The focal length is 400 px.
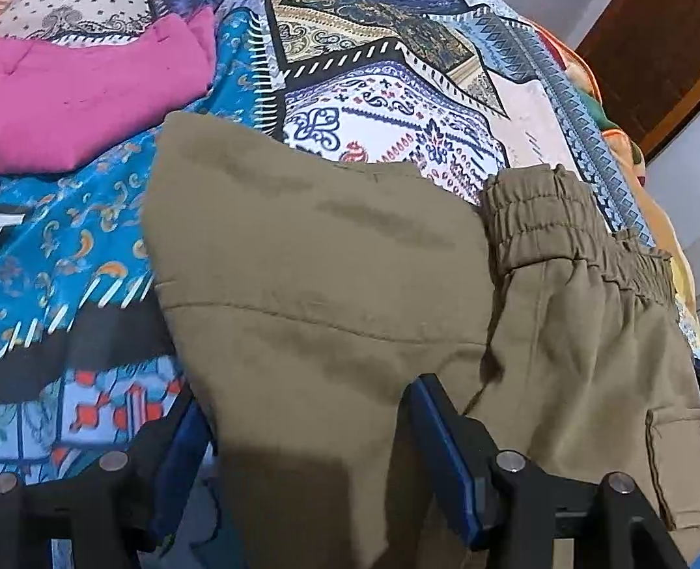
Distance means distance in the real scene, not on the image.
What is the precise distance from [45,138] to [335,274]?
0.802 feet

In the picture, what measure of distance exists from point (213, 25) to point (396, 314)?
11.35 inches

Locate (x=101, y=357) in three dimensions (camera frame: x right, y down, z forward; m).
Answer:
(-0.092, 0.028, 0.127)

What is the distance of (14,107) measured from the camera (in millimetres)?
201

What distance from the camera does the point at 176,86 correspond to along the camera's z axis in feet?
0.729

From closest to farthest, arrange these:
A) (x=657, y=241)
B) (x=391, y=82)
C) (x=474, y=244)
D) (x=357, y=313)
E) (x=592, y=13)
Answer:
(x=357, y=313) < (x=474, y=244) < (x=391, y=82) < (x=657, y=241) < (x=592, y=13)

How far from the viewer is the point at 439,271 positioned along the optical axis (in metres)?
0.141

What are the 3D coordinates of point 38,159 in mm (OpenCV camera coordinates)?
(-211, -86, 203)

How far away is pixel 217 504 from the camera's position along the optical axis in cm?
10.2

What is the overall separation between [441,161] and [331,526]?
191 millimetres

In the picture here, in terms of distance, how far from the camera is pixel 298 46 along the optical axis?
255mm

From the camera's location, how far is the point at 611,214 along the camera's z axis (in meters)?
0.349

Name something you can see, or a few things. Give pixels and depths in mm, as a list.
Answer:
- folded pink garment [65,104]: 223 mm
- patchwork bedspread [345,13]: 265 mm
- elastic waistband [560,234]: 148 mm

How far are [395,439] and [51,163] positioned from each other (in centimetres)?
26.9

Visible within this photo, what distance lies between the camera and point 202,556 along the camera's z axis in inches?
3.68

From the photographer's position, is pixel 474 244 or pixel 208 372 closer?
pixel 208 372

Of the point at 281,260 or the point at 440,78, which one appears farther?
the point at 440,78

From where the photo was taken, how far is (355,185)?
0.457ft
